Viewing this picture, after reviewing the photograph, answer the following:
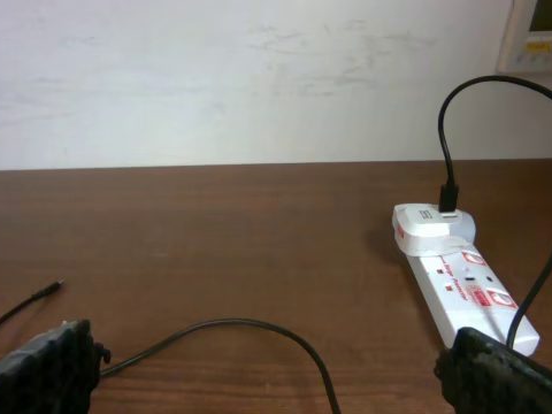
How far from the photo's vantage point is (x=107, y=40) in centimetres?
53.6

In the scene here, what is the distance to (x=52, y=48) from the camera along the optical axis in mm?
542

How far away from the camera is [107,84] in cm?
56.6

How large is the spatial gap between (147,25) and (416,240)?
1.516 feet

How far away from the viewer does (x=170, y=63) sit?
0.551 m

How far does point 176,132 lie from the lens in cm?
60.5

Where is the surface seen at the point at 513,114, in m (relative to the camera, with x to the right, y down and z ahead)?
(0.377, -0.147, 0.589)

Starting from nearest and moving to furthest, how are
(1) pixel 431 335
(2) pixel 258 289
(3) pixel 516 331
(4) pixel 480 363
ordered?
(4) pixel 480 363
(3) pixel 516 331
(1) pixel 431 335
(2) pixel 258 289

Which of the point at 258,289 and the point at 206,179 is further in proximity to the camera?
the point at 206,179

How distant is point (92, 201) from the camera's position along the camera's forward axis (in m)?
0.529

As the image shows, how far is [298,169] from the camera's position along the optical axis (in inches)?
23.82

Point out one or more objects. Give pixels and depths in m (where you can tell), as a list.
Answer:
- pale wall (199, 81): 0.564 m
- cable (224, 322)

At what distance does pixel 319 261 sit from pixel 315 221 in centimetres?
8.1

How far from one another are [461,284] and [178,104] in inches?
18.33

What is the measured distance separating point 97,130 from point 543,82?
69.9 cm

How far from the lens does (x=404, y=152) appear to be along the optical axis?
0.620 m

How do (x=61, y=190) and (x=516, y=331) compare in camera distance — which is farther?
(x=61, y=190)

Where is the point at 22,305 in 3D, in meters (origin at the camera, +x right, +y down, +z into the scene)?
(-0.238, 0.092, 0.347)
